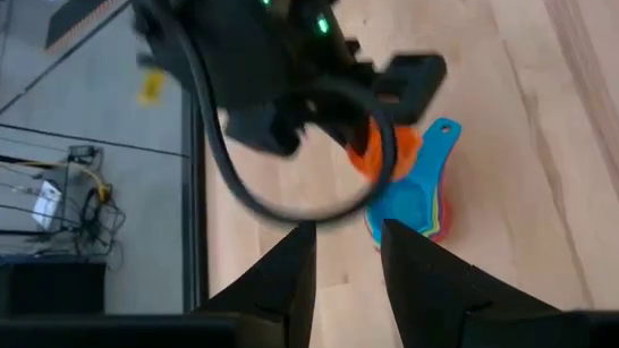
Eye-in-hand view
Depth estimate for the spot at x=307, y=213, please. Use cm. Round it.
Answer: Approx. 50 cm.
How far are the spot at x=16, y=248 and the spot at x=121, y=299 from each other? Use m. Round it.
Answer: Approx. 1.24 m.
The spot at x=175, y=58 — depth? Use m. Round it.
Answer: Approx. 0.17 m.
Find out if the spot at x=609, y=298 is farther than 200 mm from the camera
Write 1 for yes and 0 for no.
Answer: 1
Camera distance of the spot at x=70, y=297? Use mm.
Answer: Approx. 2333 mm.
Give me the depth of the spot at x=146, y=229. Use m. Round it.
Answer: Approx. 2.33 m.
